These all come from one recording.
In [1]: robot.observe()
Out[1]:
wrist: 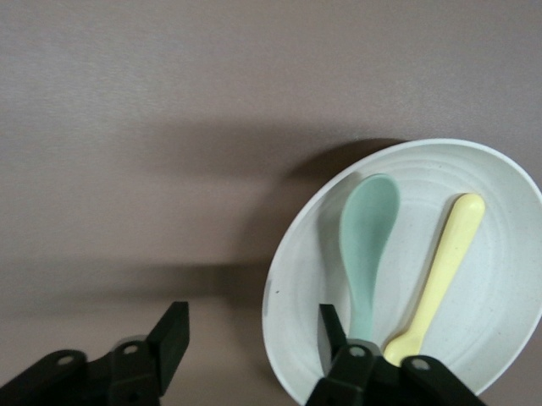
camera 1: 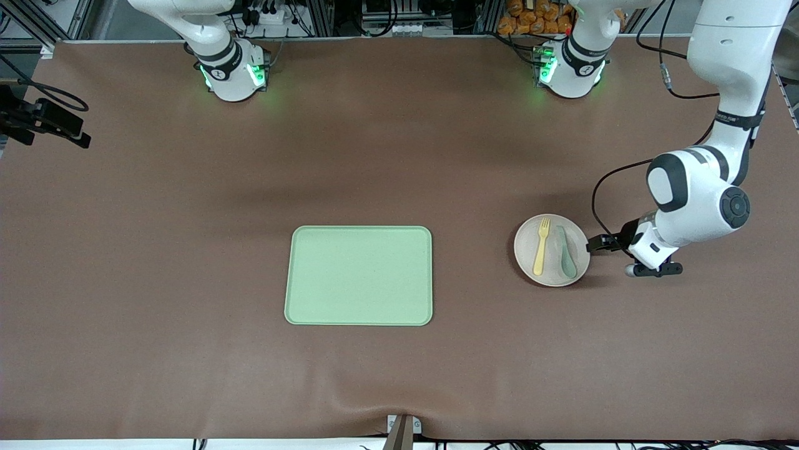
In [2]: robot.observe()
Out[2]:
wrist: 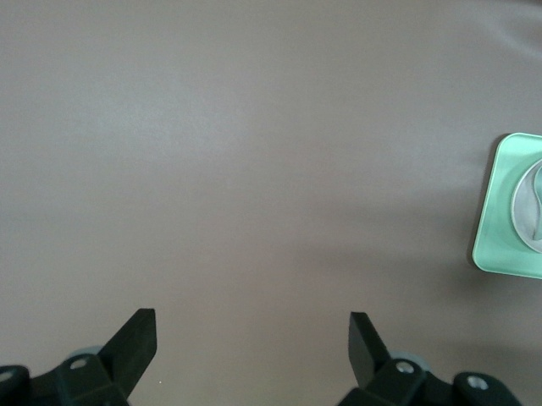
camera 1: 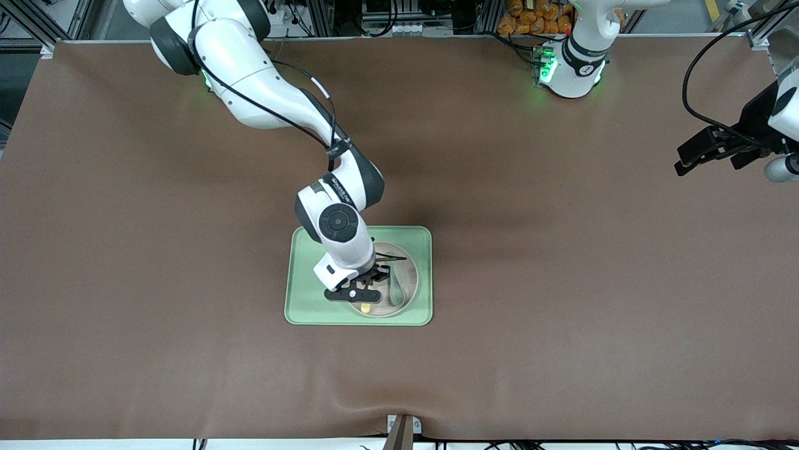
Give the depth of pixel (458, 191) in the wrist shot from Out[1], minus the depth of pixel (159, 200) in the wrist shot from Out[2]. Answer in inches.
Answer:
-15.7
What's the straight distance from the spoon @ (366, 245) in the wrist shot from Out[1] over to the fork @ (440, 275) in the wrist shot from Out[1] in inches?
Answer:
2.6
